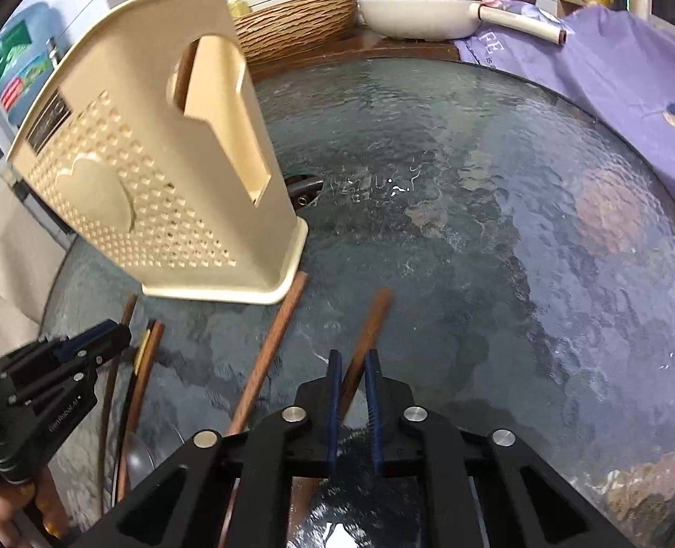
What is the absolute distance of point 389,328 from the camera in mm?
140

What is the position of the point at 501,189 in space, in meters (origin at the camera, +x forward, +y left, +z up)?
(0.176, -0.116, 0.061)

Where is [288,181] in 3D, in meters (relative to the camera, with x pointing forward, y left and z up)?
(0.224, 0.040, 0.075)

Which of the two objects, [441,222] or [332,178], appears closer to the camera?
[441,222]

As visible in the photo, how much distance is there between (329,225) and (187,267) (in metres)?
0.09

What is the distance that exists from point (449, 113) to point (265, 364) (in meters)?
0.28

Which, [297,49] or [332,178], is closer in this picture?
[332,178]

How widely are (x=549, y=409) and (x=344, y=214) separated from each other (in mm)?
168

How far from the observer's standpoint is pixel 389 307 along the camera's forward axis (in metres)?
0.15

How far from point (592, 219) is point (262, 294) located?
23.2 cm

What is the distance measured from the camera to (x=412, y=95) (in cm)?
28.6

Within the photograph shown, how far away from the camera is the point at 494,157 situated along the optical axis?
0.20 metres

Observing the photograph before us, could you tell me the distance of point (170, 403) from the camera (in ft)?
0.46

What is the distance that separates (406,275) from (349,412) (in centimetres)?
7.8

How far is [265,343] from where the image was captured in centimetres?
14.1

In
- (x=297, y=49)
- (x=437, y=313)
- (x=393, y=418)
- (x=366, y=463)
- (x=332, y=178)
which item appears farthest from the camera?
(x=297, y=49)

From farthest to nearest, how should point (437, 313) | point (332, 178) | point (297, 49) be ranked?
point (297, 49)
point (332, 178)
point (437, 313)

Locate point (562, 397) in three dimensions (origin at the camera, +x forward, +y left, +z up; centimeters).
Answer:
(9.8, -10.8, -5.9)

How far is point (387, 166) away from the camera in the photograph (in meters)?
0.21

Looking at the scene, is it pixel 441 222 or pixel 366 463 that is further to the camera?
pixel 441 222

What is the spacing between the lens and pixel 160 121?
6.7 centimetres

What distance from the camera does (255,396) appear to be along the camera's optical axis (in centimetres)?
12.8

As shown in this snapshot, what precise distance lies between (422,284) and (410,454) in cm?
10.1
